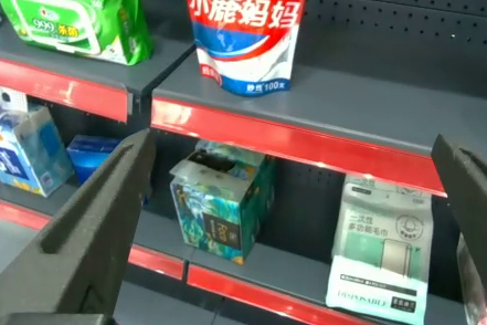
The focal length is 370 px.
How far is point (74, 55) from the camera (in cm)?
48.9
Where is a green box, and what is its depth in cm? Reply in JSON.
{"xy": [72, 9], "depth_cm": 42.8}
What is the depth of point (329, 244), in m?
0.738
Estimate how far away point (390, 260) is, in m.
0.642
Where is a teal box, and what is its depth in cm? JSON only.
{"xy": [16, 134], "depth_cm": 66.3}
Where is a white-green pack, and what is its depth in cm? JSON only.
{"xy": [378, 280], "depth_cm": 63.2}
